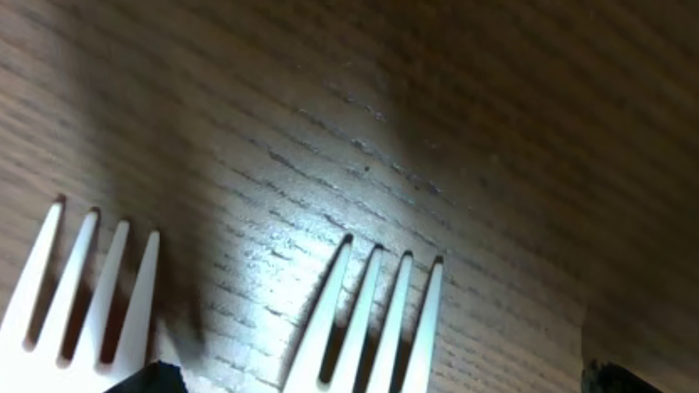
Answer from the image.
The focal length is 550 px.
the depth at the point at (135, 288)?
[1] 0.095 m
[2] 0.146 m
1
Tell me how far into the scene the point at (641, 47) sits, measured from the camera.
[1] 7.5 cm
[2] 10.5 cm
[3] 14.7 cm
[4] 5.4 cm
1
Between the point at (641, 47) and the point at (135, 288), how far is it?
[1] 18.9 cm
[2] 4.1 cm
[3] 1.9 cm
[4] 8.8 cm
4
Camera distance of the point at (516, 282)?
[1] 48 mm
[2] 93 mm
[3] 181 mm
2
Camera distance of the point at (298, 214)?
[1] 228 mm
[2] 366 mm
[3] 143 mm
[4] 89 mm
4
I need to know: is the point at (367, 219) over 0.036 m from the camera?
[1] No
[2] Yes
2
